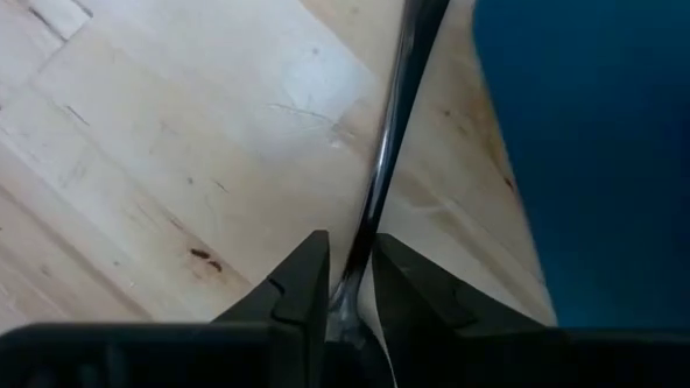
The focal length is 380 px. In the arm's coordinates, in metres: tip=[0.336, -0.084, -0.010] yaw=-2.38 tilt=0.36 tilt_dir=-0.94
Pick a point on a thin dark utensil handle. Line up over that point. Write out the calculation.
Thin dark utensil handle: pixel (393, 124)
Where the gripper would land: (351, 246)
Error right in the image ≈ 0.012 m
Error up in the image ≈ 0.037 m
Image right, in the arm's axes = (cos(yaw), sin(yaw)) = (cos(-2.38), sin(-2.38)) = (-0.724, -0.690)
Image up, in the arm's axes = (-sin(yaw), cos(yaw)) = (0.690, -0.724)
Move = error right × image right + error up × image up = 0.012 × (-0.724, -0.690) + 0.037 × (0.690, -0.724) = (0.017, -0.035) m
Target = tip + move = (0.336, -0.084) + (0.017, -0.035) = (0.353, -0.119) m
Length of the move = √(0.017² + (-0.035)²) = 0.039 m
Already lined up (within 0.02 m)? 0.039 ≥ 0.02, so no
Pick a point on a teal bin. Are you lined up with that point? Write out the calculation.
Teal bin: pixel (597, 124)
Where the gripper would land: (351, 246)
Error right in the image ≈ 0.076 m
Error up in the image ≈ 0.038 m
Image right, in the arm's axes = (cos(yaw), sin(yaw)) = (cos(-2.38), sin(-2.38)) = (-0.724, -0.690)
Image up, in the arm's axes = (-sin(yaw), cos(yaw)) = (0.690, -0.724)
Move = error right × image right + error up × image up = 0.076 × (-0.724, -0.690) + 0.038 × (0.690, -0.724) = (-0.029, -0.080) m
Target = tip + move = (0.336, -0.084) + (-0.029, -0.080) = (0.307, -0.164) m
Length of the move = √((-0.029)² + (-0.080)²) = 0.085 m
Lined up (within 0.02 m)? 0.085 ≥ 0.02, so no
